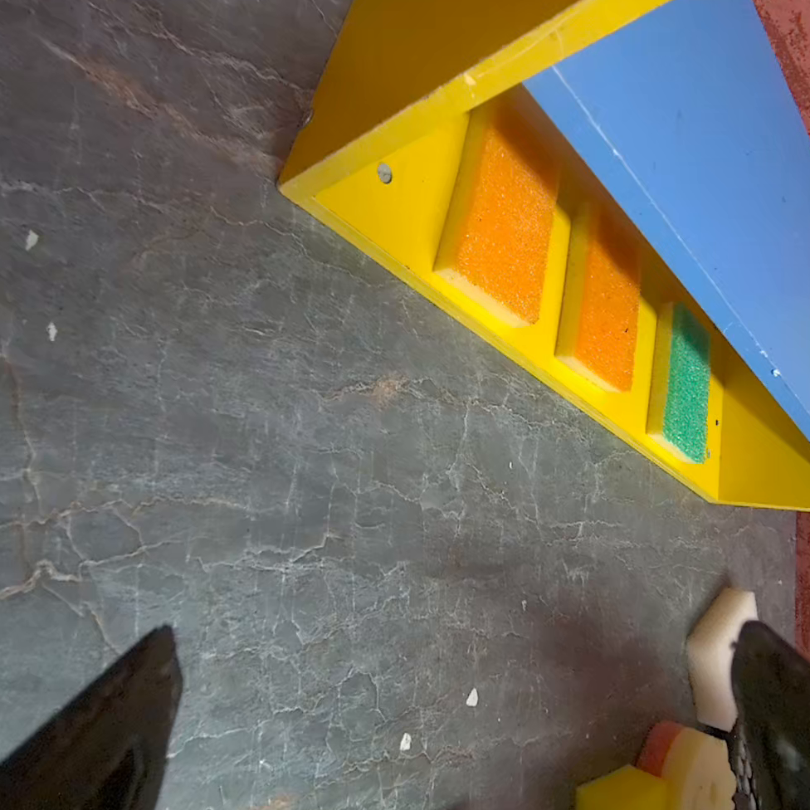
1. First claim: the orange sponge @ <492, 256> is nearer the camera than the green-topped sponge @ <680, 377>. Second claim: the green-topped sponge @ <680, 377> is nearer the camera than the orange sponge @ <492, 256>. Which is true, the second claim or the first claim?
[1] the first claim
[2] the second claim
1
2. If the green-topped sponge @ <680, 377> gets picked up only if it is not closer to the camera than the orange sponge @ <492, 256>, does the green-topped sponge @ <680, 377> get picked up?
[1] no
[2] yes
2
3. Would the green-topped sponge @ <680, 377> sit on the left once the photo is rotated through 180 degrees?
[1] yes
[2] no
1
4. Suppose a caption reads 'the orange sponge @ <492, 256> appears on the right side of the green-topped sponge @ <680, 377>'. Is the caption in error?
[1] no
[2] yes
2
